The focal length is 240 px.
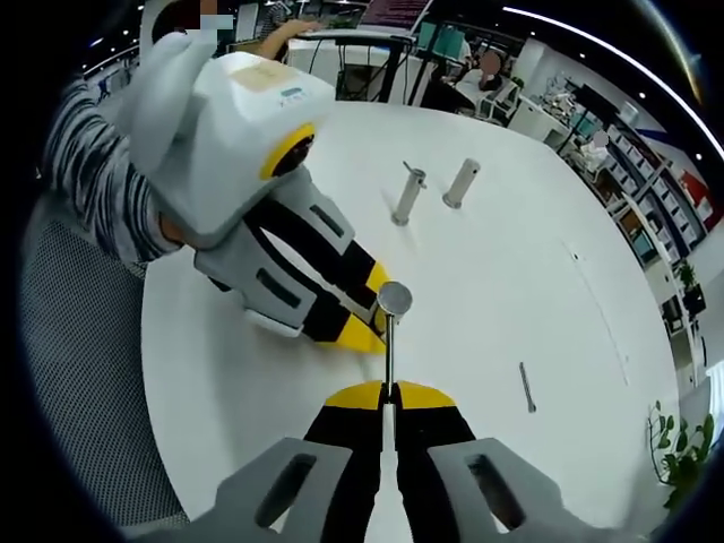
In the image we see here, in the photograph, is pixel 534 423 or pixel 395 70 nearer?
pixel 534 423

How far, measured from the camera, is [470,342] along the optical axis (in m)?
0.191

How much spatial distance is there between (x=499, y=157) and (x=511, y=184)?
0.107 metres

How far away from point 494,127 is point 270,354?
789 millimetres

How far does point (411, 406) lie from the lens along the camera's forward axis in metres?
0.084

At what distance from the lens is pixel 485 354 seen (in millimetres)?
187

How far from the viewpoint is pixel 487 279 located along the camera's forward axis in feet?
0.757

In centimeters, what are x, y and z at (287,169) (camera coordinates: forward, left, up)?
(7.8, 3.3, 4.0)

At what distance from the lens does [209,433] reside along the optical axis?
0.364ft

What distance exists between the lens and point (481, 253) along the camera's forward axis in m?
0.248

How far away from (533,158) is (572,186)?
0.180 m

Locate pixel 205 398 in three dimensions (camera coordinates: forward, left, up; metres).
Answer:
(0.124, 0.124, -0.089)

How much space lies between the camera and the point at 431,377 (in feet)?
0.556

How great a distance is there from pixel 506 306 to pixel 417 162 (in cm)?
23.3

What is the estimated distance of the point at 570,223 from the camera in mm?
366

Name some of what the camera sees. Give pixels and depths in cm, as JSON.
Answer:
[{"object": "cotter pin", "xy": [387, 345], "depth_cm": 12.6}]

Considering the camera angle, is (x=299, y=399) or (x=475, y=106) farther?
(x=475, y=106)

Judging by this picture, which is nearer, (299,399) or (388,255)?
(299,399)
